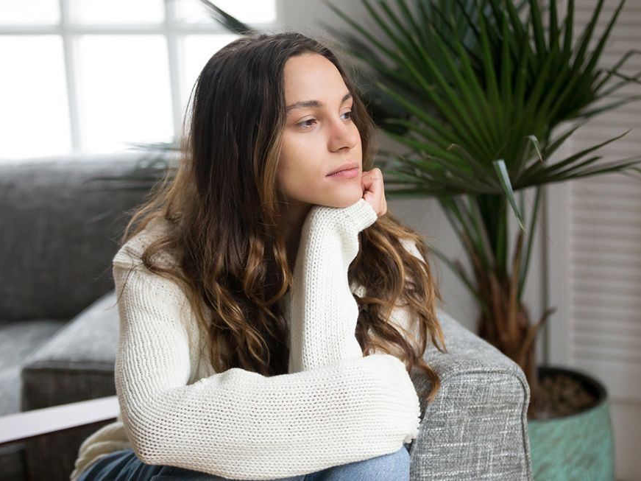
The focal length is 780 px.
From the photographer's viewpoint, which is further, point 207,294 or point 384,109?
point 384,109

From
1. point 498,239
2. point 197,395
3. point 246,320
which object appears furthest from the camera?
point 498,239

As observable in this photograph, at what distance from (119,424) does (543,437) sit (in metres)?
0.87

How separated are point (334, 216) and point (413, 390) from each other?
0.96 ft

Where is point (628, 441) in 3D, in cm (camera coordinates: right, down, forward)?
(84, 55, 214)

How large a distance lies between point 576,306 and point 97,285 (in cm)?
137

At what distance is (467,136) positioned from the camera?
4.57 feet

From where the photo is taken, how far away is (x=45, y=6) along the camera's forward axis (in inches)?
110

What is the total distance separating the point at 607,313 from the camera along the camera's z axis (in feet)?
6.72

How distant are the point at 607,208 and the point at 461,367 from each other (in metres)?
0.99

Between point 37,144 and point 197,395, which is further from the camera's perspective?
point 37,144

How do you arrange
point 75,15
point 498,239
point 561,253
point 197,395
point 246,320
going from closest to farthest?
point 197,395, point 246,320, point 498,239, point 561,253, point 75,15

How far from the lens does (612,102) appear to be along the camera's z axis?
190cm

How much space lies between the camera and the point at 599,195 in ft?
6.50

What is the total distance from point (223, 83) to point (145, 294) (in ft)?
1.12

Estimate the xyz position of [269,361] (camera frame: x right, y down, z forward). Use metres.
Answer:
(-0.09, 0.20, 1.32)

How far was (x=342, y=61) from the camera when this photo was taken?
4.53ft

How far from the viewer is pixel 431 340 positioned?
1.31 metres

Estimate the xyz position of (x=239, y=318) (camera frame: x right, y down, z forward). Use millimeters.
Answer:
(-129, 125, 1250)

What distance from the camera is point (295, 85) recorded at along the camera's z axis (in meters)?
1.16

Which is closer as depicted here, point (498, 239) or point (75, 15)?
point (498, 239)

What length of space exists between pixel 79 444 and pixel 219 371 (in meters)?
0.66

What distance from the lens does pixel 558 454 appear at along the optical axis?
1645 millimetres
